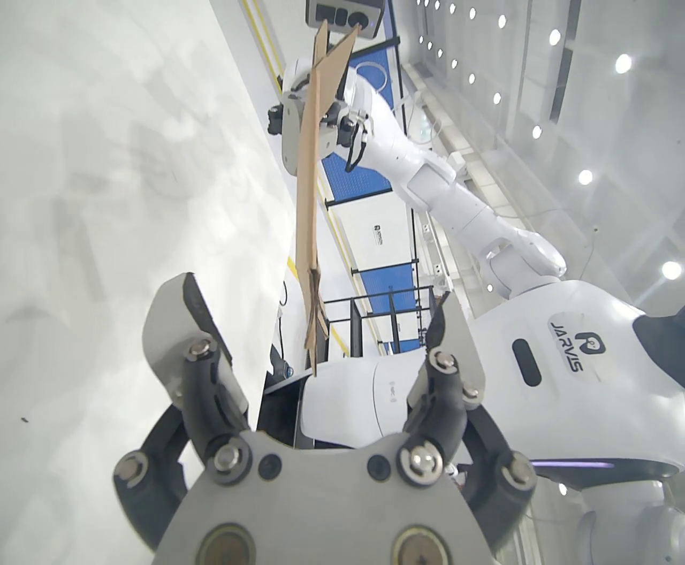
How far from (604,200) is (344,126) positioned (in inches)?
170.44

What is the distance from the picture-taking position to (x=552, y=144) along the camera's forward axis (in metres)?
3.412

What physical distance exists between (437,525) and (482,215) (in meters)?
0.563

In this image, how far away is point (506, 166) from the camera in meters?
4.380

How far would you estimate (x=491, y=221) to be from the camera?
1.628 feet

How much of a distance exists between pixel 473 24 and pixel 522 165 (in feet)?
8.678

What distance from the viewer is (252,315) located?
0.429 meters

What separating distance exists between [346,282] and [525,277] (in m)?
3.341

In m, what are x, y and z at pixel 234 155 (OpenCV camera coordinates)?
(-0.161, -0.227, 0.435)

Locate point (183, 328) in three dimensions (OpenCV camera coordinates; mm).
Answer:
(-48, 14, 84)

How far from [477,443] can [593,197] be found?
4574mm

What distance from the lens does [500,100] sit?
4121 millimetres

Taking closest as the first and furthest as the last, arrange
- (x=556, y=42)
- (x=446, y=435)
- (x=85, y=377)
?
(x=446, y=435), (x=85, y=377), (x=556, y=42)

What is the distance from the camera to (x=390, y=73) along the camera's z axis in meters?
2.396

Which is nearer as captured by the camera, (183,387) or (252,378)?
(183,387)

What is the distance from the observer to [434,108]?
5341 mm

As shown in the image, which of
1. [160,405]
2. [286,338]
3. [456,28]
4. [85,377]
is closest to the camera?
[85,377]

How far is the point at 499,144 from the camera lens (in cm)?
442.5

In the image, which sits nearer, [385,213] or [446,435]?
[446,435]

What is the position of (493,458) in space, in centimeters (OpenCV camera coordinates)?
(4.5, 4.6, 6.6)

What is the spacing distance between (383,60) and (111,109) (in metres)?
2.954

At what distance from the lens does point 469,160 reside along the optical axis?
5053mm

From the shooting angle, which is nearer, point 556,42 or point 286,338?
point 286,338
